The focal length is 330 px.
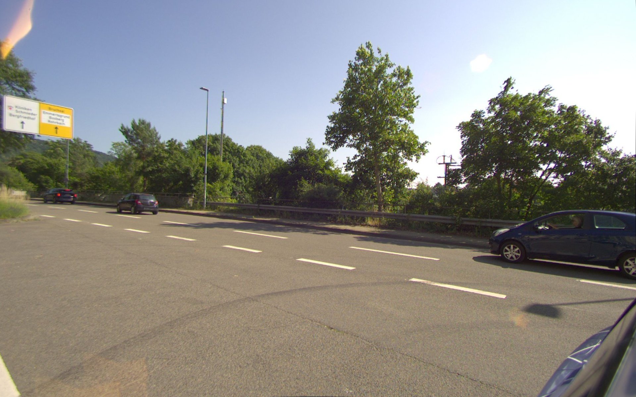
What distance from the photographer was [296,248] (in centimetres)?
993

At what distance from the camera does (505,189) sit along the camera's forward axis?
54.5 feet

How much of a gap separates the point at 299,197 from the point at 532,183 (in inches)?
523

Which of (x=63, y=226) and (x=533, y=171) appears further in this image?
(x=533, y=171)

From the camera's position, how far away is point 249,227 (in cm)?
1638

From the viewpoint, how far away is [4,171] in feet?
197

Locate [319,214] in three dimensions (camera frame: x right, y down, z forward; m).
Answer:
(0.38, 1.24, 21.04)

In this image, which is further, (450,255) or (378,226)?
(378,226)

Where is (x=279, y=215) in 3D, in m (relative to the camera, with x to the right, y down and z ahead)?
(-2.35, 1.39, 22.51)

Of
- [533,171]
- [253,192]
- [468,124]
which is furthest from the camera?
[253,192]

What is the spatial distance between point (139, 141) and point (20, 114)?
14282 mm

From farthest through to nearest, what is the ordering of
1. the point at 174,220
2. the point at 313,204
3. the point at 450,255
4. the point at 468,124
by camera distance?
the point at 313,204 > the point at 174,220 > the point at 468,124 > the point at 450,255

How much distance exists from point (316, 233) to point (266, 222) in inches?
231

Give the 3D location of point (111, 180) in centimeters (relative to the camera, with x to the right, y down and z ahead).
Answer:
(-2495, -165, 4051)

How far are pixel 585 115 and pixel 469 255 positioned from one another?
8.86 meters

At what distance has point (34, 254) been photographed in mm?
7260

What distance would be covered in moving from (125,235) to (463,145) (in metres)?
14.4

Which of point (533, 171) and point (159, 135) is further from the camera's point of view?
point (159, 135)

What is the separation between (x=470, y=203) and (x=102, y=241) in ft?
47.5

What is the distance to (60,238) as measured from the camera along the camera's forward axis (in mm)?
9719

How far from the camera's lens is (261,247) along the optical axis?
9.67 metres

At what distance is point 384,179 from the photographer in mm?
22863

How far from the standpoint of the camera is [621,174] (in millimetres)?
12152
